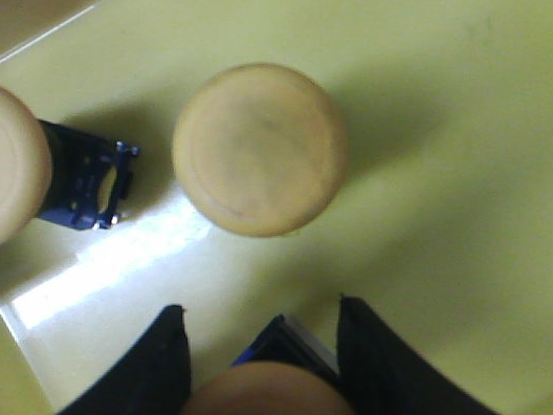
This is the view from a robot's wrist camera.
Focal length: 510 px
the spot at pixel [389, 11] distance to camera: 188 mm.
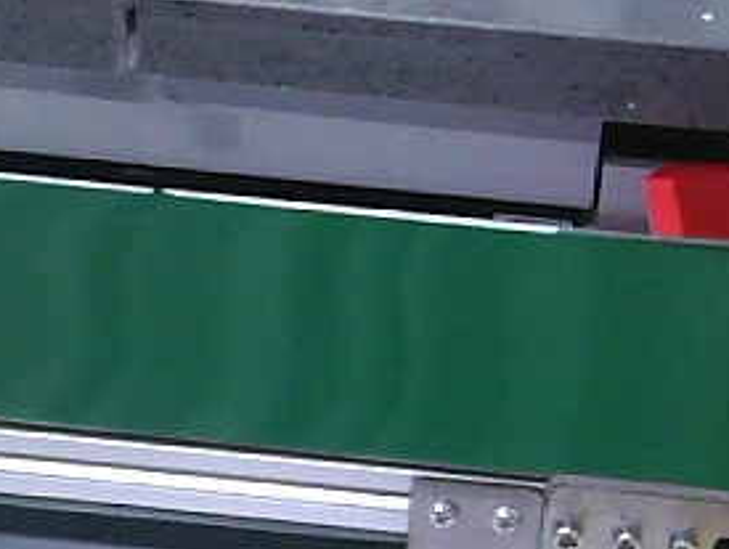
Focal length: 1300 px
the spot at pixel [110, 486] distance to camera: 334 mm.
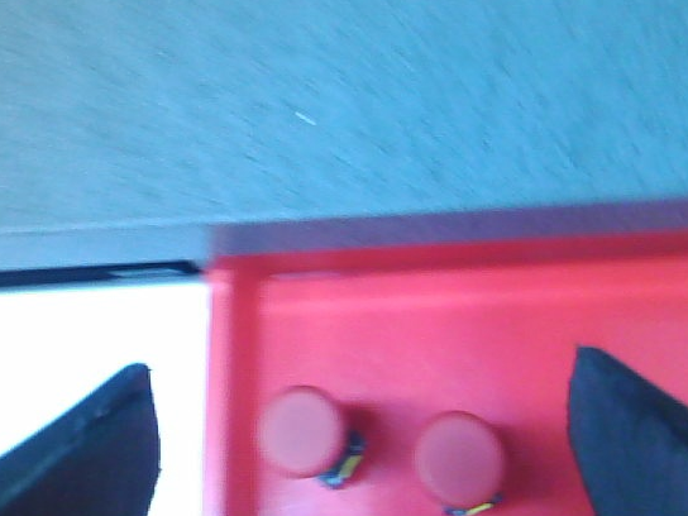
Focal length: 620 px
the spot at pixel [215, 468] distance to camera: 310 mm.
